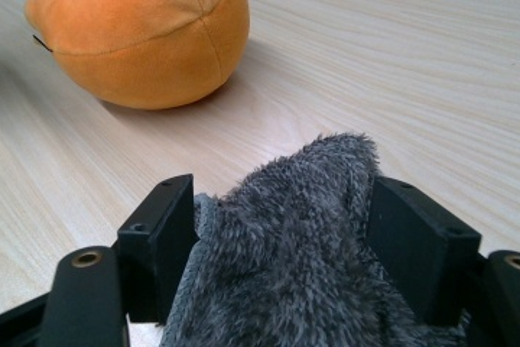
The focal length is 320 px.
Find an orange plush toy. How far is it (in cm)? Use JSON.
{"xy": [150, 52], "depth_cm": 17.0}
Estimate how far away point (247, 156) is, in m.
0.191
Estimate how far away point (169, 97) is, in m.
0.196
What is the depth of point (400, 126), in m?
0.193
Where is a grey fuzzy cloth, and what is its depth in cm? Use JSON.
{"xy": [286, 285], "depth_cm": 10.2}
